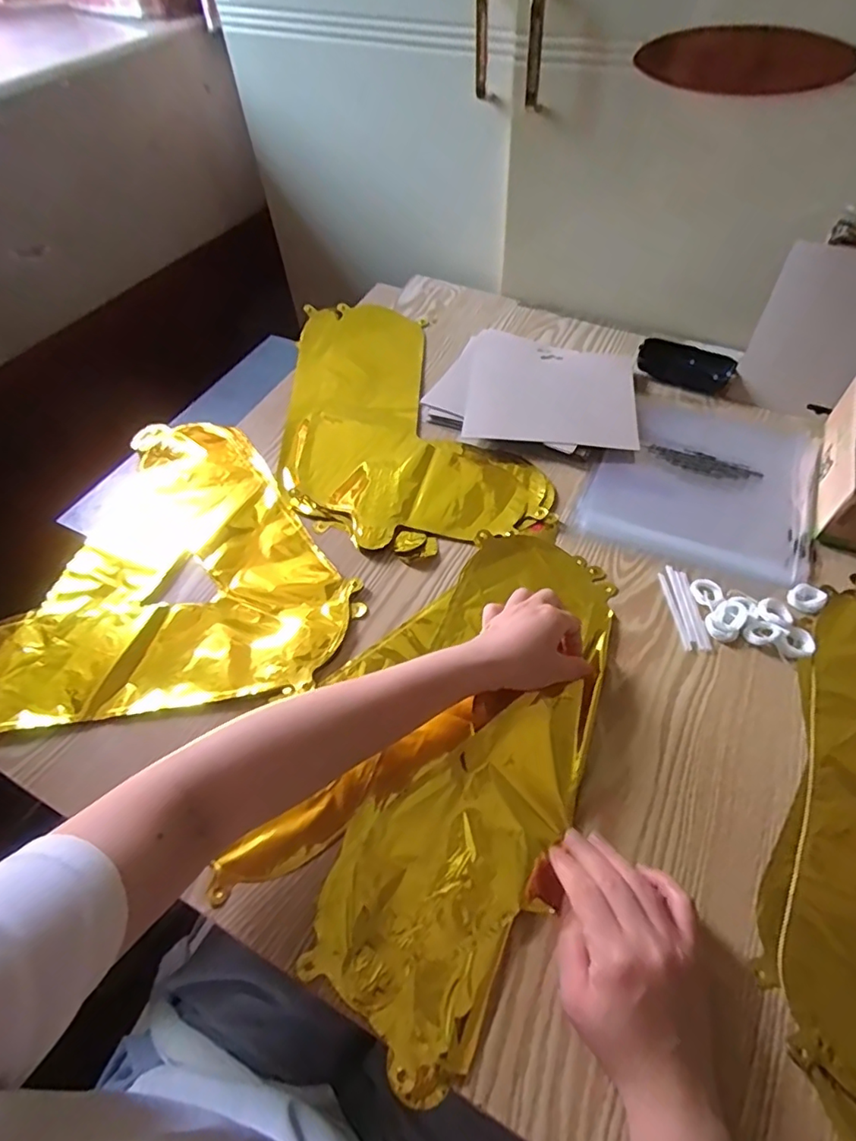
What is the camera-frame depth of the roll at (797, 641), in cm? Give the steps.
Edges: (774, 643), (815, 643)
Physical size across the line of sight: about 3.3 cm
Apparent size = 815 - 774 = 41 px
Focal length: about 560 px
Depth = focal length * physical size / apparent size = 560 * 3.3 / 41 = 45.1 cm
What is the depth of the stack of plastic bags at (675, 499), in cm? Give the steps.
Edges: (573, 511), (809, 565)
Physical size across the line of sight: about 25.5 cm
Apparent size = sqrt((809 - 573)^2 + (565 - 511)^2) = 242 px
Depth = focal length * physical size / apparent size = 560 * 25.5 / 242 = 59.0 cm
